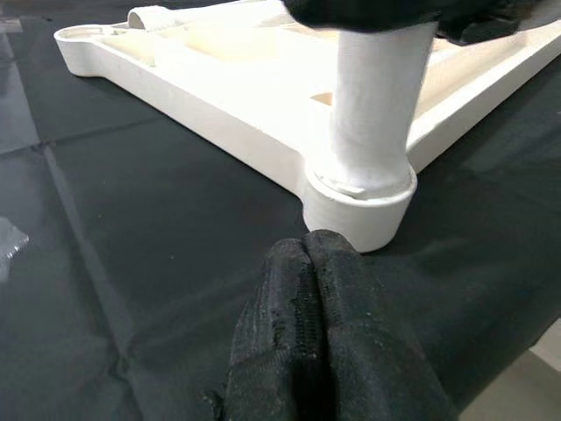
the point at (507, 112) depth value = 31.5cm
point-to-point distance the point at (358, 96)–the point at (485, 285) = 10.8cm
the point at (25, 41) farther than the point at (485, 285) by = 24.3cm
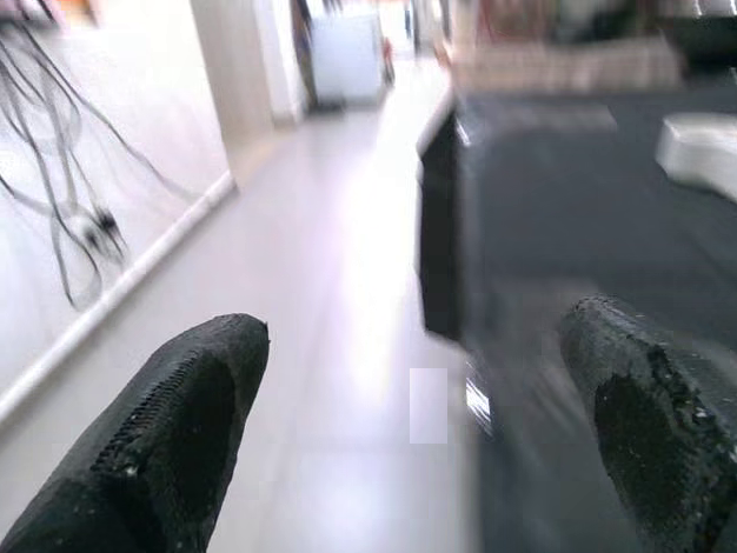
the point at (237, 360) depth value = 8.7cm
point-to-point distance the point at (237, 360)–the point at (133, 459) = 2.8cm
